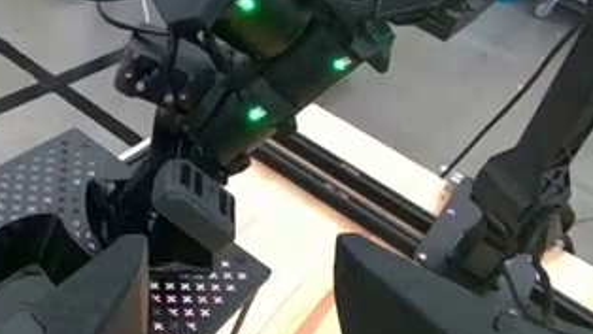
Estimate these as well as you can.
Input: Quick sanity check: the point at column 465, row 195 more than 170cm out from the camera? Write 1 for yes and 0 for no.
Output: 0
Input: What's the camera depth reading for the point at column 203, row 89?
Output: 36.8cm
Input: Estimate how far from the lens the point at column 429, row 40 is.
Output: 343.3cm
Input: Next, the distance between the point at column 203, row 89 and the point at column 465, row 195.
Output: 55.5cm
Input: Next, the distance between the point at column 201, row 85 and the point at column 429, row 40.
Output: 321.9cm
Input: The point at column 193, row 268 nearer to the lens than the point at column 429, row 304? Write 1 for yes and 0 for no.
Output: 0
